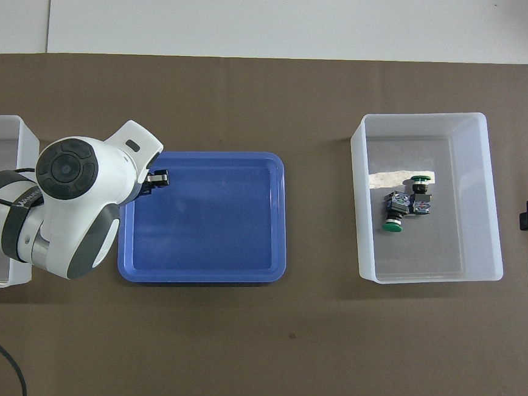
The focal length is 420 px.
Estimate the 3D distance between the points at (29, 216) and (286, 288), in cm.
53.4
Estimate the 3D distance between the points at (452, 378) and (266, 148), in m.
0.61
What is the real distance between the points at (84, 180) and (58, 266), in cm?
12.1
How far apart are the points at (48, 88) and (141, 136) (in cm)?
43.7
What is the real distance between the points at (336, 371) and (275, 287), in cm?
21.0
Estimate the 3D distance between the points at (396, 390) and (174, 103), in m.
0.76
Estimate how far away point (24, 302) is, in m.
0.85
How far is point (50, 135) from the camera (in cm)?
89.6
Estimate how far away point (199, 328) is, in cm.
85.2
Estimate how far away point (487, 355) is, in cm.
85.1
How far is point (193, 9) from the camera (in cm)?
94.9
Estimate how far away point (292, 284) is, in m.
0.86
